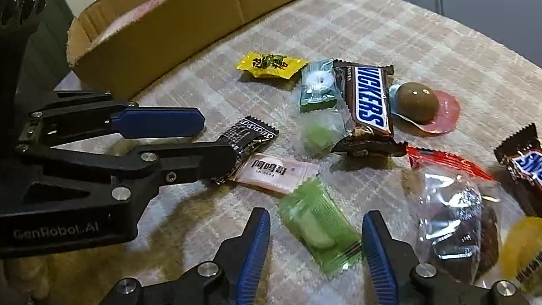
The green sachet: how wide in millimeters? 24 mm
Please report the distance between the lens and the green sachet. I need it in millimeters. 126 mm
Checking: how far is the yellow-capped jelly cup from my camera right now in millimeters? 92 mm
